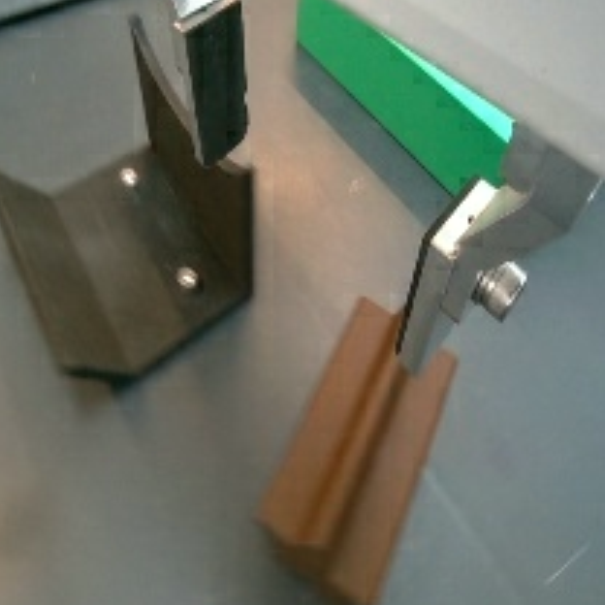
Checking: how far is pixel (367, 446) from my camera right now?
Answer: 18.3 cm
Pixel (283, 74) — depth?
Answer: 37.5 cm
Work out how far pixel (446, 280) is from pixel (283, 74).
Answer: 29.7 cm
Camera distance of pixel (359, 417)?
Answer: 19.3 cm
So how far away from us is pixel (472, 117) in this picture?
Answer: 29.0 cm
